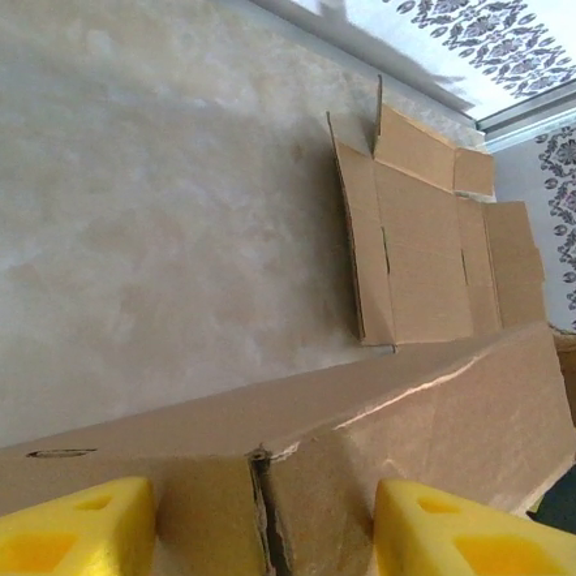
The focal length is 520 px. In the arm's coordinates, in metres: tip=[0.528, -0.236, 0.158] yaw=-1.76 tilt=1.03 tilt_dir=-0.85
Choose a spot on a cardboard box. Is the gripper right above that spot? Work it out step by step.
Cardboard box: pixel (266, 469)
Going straight down, the gripper lands at: (264, 504)
Error right in the picture ≈ -0.012 m
Error up in the picture ≈ 0.006 m
Picture right, in the arm's axes = (cos(yaw), sin(yaw)) = (cos(-1.76), sin(-1.76)) = (-0.188, -0.982)
Picture up, in the arm's axes = (-sin(yaw), cos(yaw)) = (0.982, -0.188)
Move = error right * picture right + error up * picture up = -0.012 * (-0.188, -0.982) + 0.006 * (0.982, -0.188) = (0.008, 0.011) m
Goal = tip + move = (0.528, -0.236) + (0.008, 0.011) = (0.536, -0.225) m
Length of the move = sqrt(0.008^2 + 0.011^2) = 0.014 m
Lined up (within 0.02 m)? 0.014 < 0.02, so yes
